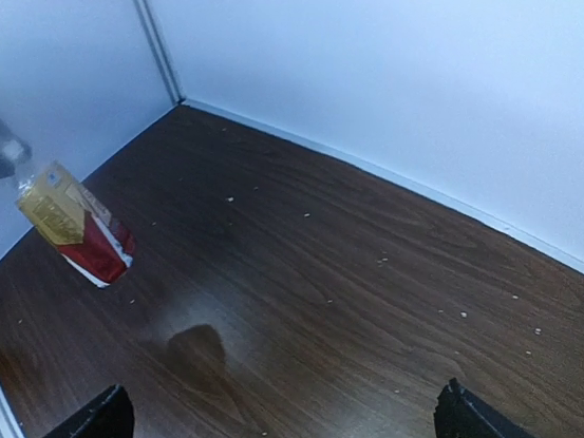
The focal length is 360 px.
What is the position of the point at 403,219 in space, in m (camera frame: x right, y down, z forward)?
(0.173, 0.000, 0.537)

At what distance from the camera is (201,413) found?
387mm

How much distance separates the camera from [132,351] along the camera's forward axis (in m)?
0.447

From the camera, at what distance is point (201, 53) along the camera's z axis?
2.332 ft

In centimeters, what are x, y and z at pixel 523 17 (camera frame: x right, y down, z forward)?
(26.5, -22.8, 30.4)

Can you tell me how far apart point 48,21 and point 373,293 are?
790 millimetres

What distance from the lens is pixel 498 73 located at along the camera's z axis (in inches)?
14.67

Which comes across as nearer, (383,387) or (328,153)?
(383,387)

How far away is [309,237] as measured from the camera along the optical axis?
0.538m

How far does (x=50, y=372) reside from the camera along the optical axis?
0.432 metres

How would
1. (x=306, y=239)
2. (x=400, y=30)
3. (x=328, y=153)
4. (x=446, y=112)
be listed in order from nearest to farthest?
(x=400, y=30)
(x=446, y=112)
(x=306, y=239)
(x=328, y=153)

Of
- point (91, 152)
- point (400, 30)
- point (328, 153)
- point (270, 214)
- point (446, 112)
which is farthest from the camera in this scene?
point (91, 152)

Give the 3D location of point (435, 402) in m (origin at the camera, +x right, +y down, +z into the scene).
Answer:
(0.171, 0.215, 0.362)

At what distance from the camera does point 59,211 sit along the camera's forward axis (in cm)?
30.2

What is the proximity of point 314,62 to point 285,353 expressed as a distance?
1.461 ft

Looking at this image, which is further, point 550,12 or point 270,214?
point 270,214

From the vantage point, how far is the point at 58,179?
305 millimetres

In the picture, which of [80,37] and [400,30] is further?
[80,37]

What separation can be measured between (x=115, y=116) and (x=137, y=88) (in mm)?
90

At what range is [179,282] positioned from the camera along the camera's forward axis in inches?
20.25

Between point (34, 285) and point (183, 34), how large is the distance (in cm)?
61.1

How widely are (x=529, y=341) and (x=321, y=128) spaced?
49.7 cm

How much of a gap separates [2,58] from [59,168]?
455 millimetres
